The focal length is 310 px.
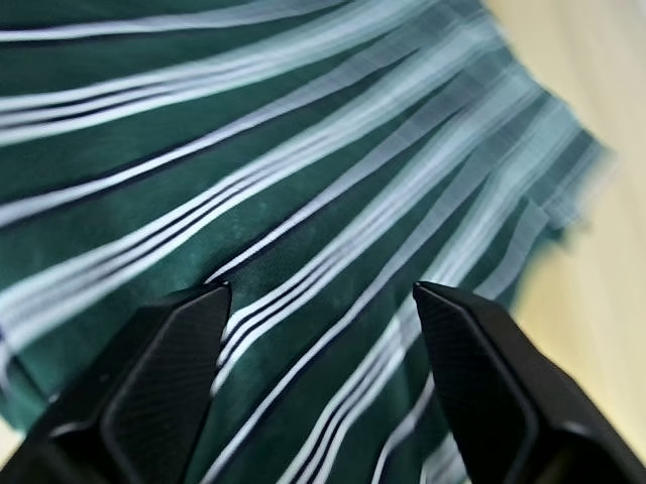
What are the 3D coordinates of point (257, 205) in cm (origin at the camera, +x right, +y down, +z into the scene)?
(-2.5, -2.1, 11.5)

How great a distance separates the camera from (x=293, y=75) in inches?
5.67

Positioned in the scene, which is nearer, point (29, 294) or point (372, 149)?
point (29, 294)

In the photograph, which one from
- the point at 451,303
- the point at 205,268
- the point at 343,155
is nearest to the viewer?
the point at 451,303

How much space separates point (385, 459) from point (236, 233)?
0.318ft

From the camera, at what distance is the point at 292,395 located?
0.10m

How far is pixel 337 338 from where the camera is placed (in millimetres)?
114

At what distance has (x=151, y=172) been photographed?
0.341ft

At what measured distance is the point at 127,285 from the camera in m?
0.09

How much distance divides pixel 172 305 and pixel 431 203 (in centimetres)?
12.8

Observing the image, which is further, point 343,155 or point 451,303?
point 343,155

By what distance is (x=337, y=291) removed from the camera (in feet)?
0.39

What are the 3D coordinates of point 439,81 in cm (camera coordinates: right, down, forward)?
(7.1, -11.0, 18.8)

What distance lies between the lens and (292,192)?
123 millimetres

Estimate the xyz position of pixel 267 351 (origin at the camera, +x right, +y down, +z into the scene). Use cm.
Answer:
(-1.8, 3.0, 10.2)

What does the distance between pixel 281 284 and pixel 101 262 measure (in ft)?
0.18

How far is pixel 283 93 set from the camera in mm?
138

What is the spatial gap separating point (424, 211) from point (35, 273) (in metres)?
0.15

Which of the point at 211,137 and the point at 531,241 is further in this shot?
the point at 531,241

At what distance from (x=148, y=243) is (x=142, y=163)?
2.8 cm

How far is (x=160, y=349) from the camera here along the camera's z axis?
6.1 centimetres

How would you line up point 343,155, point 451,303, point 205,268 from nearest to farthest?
point 451,303
point 205,268
point 343,155

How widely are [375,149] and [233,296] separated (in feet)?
0.33
